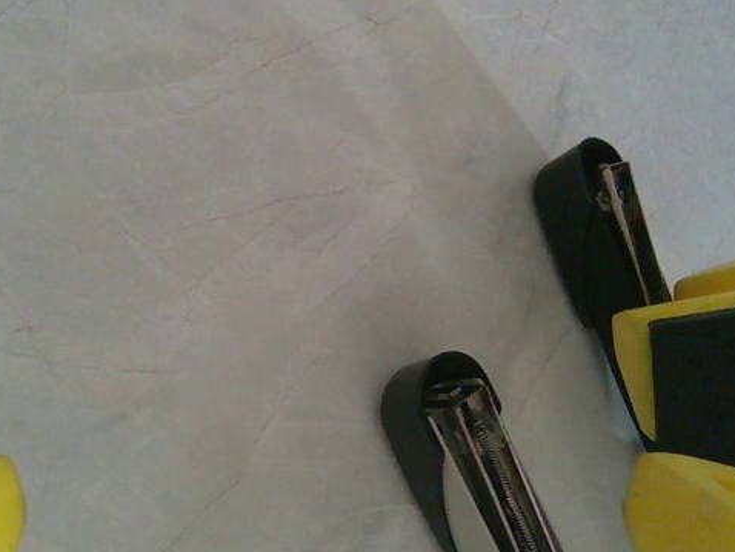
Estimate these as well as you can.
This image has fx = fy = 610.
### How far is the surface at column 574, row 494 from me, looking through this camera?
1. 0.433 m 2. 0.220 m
2

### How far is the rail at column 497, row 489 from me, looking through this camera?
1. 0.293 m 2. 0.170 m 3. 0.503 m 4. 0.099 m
2

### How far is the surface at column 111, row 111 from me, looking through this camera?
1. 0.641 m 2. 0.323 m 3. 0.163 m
3

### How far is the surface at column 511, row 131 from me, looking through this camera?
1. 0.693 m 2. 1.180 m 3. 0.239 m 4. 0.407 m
3

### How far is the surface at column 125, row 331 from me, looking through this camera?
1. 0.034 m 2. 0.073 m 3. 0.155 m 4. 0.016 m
3

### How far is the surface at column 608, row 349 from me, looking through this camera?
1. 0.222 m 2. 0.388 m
1

